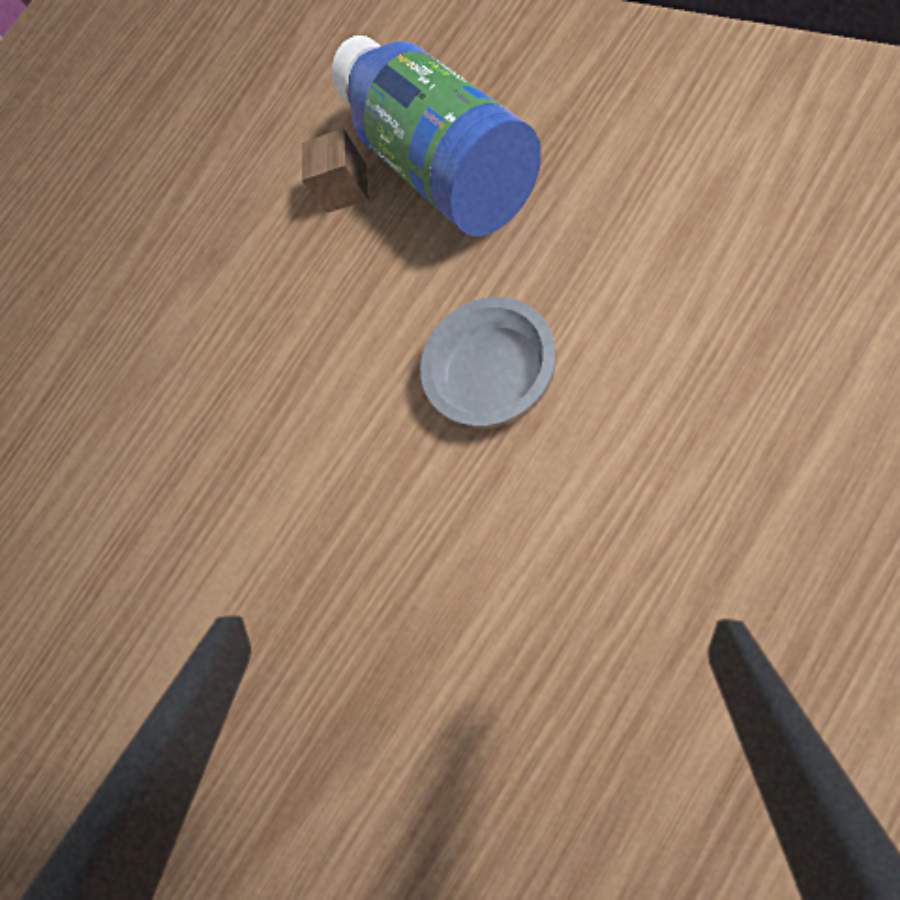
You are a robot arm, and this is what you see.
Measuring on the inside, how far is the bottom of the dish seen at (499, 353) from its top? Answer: Approx. 1 centimetre
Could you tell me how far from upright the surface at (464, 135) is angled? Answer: Approx. 81°
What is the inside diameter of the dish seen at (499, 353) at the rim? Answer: Approx. 5 centimetres
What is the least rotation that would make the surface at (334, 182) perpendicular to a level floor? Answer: Approx. 0°
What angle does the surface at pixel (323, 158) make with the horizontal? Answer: Approx. 0°
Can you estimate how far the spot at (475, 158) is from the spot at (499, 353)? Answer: Approx. 8 centimetres
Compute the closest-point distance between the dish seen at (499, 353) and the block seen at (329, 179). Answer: Approx. 10 centimetres
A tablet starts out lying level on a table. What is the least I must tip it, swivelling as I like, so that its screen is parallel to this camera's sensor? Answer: Approx. 25°
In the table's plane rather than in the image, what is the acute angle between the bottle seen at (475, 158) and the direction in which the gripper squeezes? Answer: Approx. 50°
